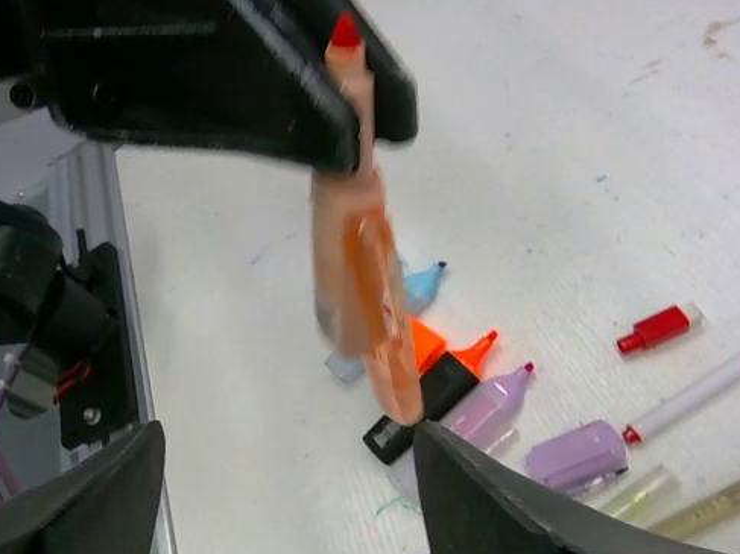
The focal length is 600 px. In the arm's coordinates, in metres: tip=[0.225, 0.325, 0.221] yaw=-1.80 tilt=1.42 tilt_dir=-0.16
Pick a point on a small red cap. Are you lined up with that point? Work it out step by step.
Small red cap: at (347, 37)
Where the gripper would land if lowered vertically: (468, 551)
Offset right in the image ≈ 0.042 m, after correcting for the viewing angle (in raw pixels, the point is left of the landing spot)
Offset up in the image ≈ 0.041 m
Image right, in the arm's axes = (cos(yaw), sin(yaw)) = (cos(-1.80), sin(-1.80)) = (-0.227, -0.974)
Image up, in the arm's axes = (-sin(yaw), cos(yaw)) = (0.974, -0.227)
Move = offset right × image right + offset up × image up = 0.042 × (-0.227, -0.974) + 0.041 × (0.974, -0.227) = (0.030, -0.050) m
Goal = tip + move = (0.225, 0.325) + (0.030, -0.050) = (0.255, 0.275) m
Distance to move = √(0.030² + (-0.050)²) = 0.058 m
Lined up (within 0.02 m)? 0.058 ≥ 0.02, so no
